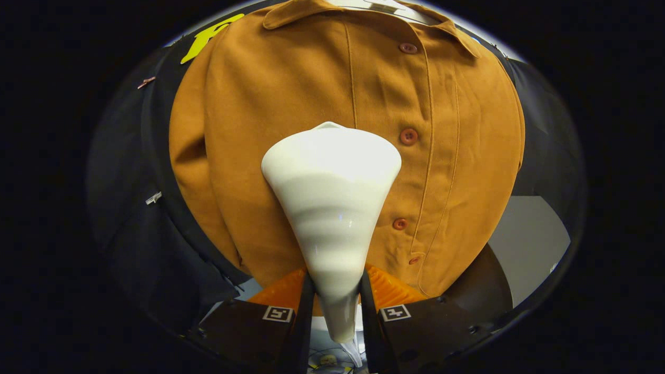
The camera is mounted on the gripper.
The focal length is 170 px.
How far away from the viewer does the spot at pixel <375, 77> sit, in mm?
100
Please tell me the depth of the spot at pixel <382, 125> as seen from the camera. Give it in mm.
119
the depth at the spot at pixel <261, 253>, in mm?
164
